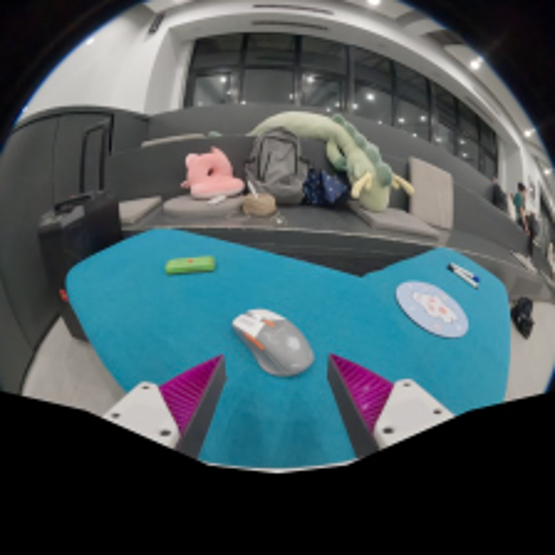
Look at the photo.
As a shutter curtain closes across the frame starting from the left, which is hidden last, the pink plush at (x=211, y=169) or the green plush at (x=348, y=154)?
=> the green plush
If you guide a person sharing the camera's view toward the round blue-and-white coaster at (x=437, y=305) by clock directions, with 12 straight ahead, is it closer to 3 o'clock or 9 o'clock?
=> 3 o'clock
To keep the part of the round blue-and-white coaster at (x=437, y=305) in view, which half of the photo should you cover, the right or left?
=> left
